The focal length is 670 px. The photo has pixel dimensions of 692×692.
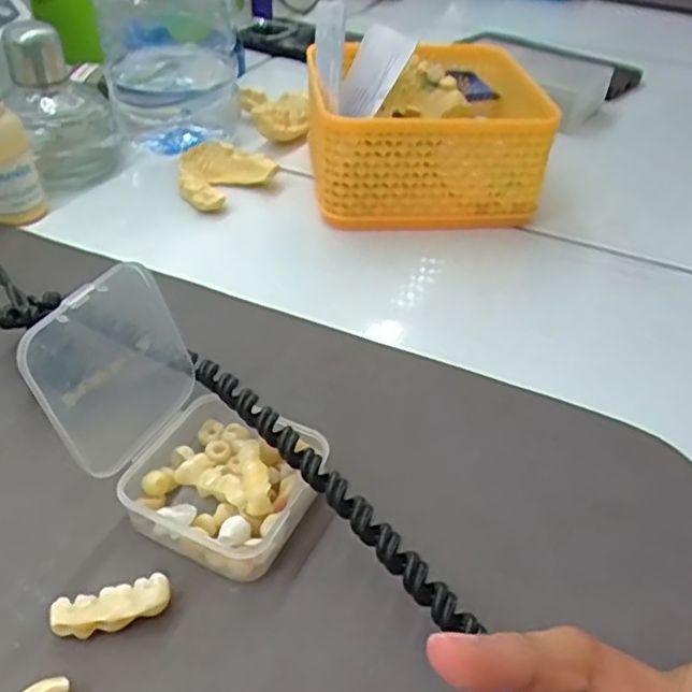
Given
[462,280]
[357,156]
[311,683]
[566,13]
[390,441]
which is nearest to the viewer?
[311,683]

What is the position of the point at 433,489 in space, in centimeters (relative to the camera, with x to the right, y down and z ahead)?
(3.1, 5.1, 24.0)

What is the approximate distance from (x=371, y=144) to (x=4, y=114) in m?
0.188

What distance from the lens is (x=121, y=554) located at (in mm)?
214

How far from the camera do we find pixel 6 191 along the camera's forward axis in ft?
1.155

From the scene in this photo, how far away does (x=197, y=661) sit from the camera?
18.9 centimetres

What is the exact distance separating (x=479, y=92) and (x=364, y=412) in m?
0.272

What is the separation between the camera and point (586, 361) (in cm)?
38.6

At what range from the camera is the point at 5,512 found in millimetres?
223

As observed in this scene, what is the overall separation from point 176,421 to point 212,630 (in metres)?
0.073

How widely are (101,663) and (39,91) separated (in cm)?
33.2

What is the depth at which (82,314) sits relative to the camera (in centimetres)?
27.6

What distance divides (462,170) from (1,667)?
0.993 feet

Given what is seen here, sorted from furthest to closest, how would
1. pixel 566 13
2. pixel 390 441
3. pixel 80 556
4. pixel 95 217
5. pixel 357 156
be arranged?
pixel 566 13 → pixel 95 217 → pixel 357 156 → pixel 390 441 → pixel 80 556

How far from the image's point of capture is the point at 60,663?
18.6cm

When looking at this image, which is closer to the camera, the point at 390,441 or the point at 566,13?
the point at 390,441

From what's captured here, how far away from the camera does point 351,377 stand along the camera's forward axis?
0.283 metres

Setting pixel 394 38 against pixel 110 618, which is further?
pixel 394 38

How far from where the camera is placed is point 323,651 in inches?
7.67

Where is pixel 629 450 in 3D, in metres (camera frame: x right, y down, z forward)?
(0.109, 0.040, 0.258)

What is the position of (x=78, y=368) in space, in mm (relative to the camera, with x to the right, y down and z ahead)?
(-103, 8, 257)

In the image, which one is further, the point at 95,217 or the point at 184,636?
the point at 95,217

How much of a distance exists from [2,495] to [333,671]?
12.6cm
